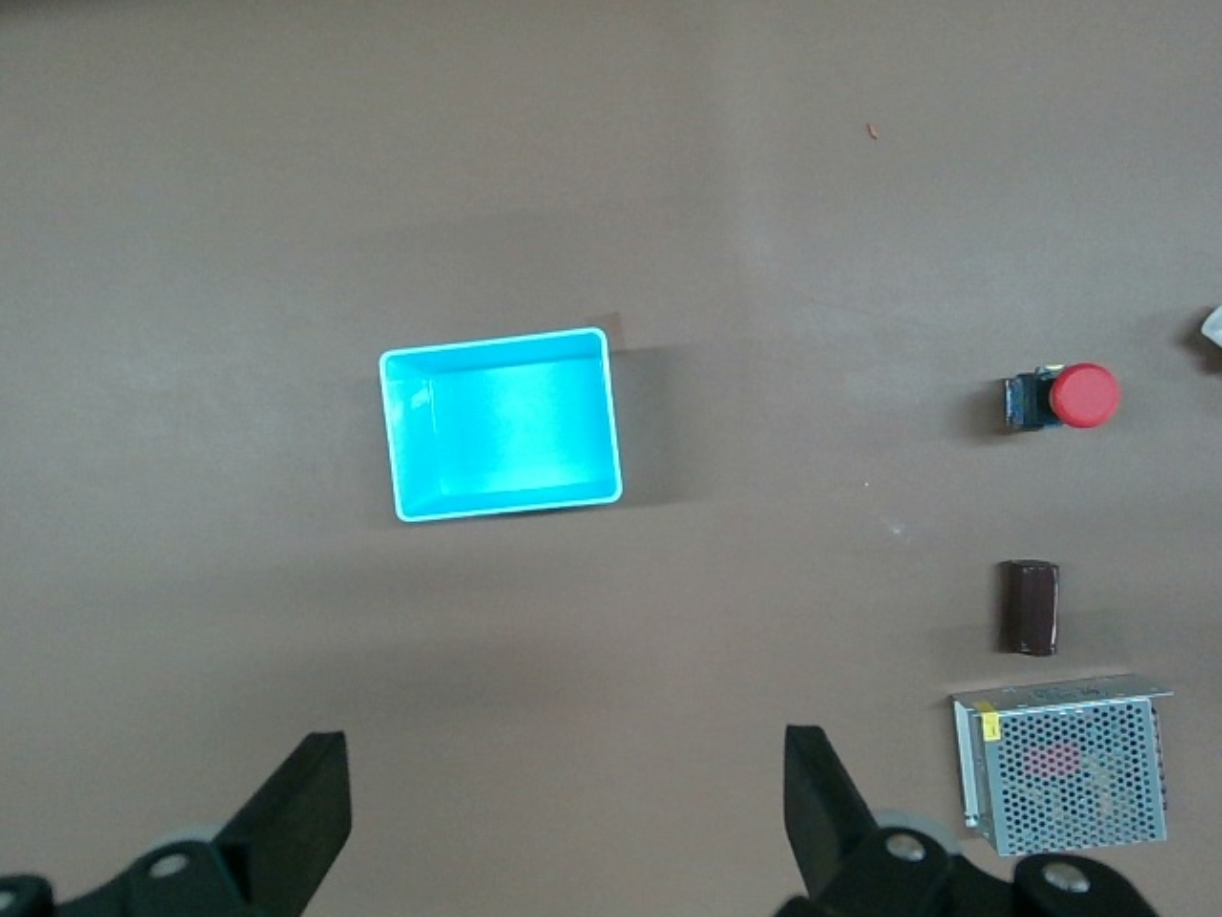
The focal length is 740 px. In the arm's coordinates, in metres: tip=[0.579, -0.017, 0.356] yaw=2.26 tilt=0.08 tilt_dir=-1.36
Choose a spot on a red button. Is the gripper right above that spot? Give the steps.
Red button: at (1083, 390)
Going straight down, the gripper lands at: (638, 527)
Gap right in the image ~ 0.269 m
Gap up in the image ~ 0.088 m
Image right, in the arm's axes = (cos(yaw), sin(yaw)) = (cos(2.26), sin(2.26)) = (-0.636, 0.772)
Image up, in the arm's axes = (-sin(yaw), cos(yaw)) = (-0.772, -0.636)
Move = gap right * image right + gap up * image up = 0.269 * (-0.636, 0.772) + 0.088 * (-0.772, -0.636) = (-0.239, 0.152) m
New position = tip + move = (0.579, -0.017) + (-0.239, 0.152) = (0.340, 0.135) m
Distance to move = sqrt((-0.239)**2 + 0.152**2) = 0.283 m
Lined up (within 0.02 m)? 0.283 >= 0.02, so no
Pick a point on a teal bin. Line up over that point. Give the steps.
Teal bin: at (503, 421)
Going straight down, the gripper lands at: (638, 527)
Gap right in the image ~ -0.095 m
Gap up in the image ~ 0.076 m
Image right, in the arm's axes = (cos(yaw), sin(yaw)) = (cos(2.26), sin(2.26)) = (-0.636, 0.772)
Image up, in the arm's axes = (-sin(yaw), cos(yaw)) = (-0.772, -0.636)
Move = gap right * image right + gap up * image up = -0.095 * (-0.636, 0.772) + 0.076 * (-0.772, -0.636) = (0.002, -0.122) m
New position = tip + move = (0.579, -0.017) + (0.002, -0.122) = (0.581, -0.139) m
Distance to move = sqrt(0.002**2 + (-0.122)**2) = 0.122 m
Lined up before the move (within 0.02 m)? 0.122 >= 0.02, so no
